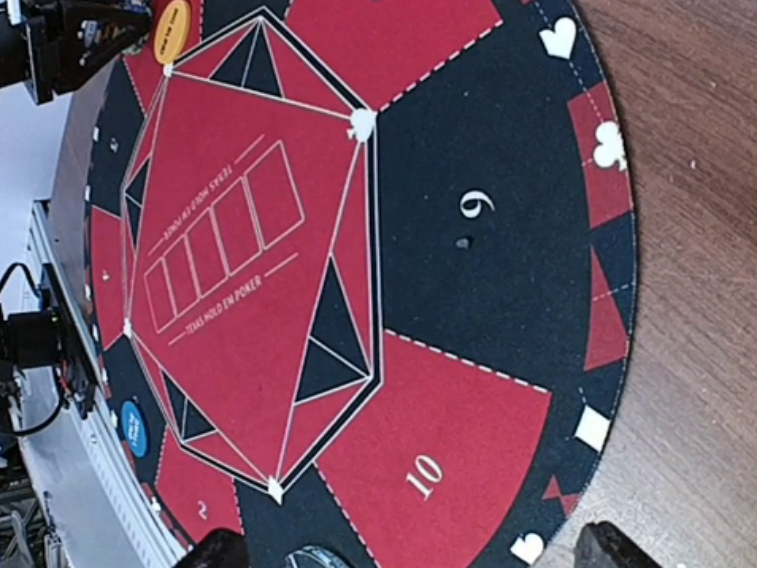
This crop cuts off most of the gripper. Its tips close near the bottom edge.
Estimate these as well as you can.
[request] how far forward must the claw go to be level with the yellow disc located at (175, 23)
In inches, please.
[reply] I'd say 12.2 in.
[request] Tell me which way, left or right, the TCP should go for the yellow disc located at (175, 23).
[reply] Left for the yellow disc located at (175, 23).
